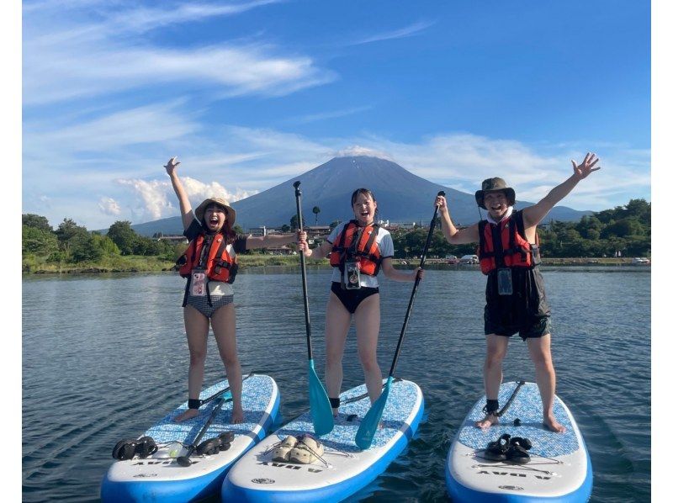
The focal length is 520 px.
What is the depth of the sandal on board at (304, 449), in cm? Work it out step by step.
Endpoints: (290, 452), (324, 452)
Real size ≈ 31.3 cm
Apparent size = 324 - 290 = 34 px
Depth = focal length × real size / apparent size = 520 × 31.3 / 34 = 478.7 cm
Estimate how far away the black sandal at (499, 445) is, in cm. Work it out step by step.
Endpoints: (503, 434), (503, 461)
Real size ≈ 24.3 cm
Apparent size = 461 - 434 = 27 px
Depth = focal length × real size / apparent size = 520 × 24.3 / 27 = 468.0 cm
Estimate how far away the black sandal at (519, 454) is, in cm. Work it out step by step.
Endpoints: (505, 454), (529, 454)
Real size ≈ 21.5 cm
Apparent size = 529 - 505 = 24 px
Depth = focal length × real size / apparent size = 520 × 21.5 / 24 = 465.8 cm
